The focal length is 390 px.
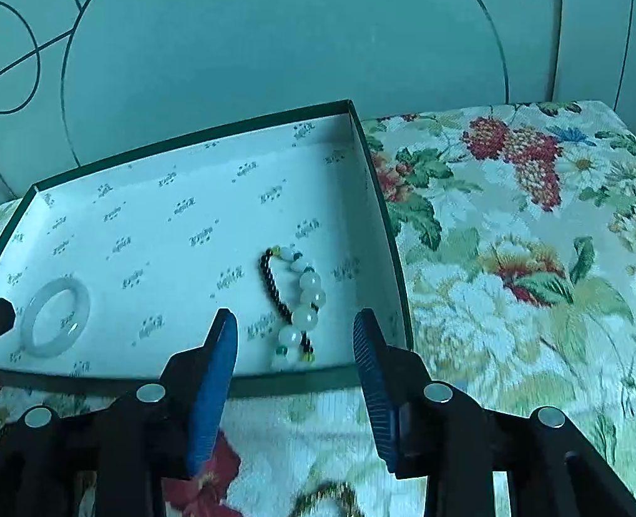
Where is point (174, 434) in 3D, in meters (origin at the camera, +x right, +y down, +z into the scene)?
(-0.029, 0.037, 0.070)

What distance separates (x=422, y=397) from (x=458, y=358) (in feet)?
0.371

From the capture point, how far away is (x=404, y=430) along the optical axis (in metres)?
0.074

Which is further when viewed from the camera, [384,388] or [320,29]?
[320,29]

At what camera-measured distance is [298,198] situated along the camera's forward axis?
0.891 ft

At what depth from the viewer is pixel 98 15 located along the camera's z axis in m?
0.262

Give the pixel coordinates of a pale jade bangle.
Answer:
(57, 316)

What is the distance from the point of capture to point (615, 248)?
195mm

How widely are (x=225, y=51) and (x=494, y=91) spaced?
0.902 ft

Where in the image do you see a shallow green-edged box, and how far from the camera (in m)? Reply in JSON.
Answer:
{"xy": [376, 203], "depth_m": 0.220}

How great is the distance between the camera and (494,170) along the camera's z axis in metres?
0.260

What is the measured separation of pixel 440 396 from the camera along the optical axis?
7.9 cm

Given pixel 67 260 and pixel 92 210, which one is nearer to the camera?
pixel 67 260

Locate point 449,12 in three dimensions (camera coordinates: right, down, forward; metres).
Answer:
(0.123, -0.219, 0.282)

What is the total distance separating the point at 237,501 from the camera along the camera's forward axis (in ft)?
0.500

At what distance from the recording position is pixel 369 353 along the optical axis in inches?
3.99

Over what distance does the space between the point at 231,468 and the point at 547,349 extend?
16.8cm

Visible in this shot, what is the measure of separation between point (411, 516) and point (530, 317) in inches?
4.66

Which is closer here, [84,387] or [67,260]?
[84,387]
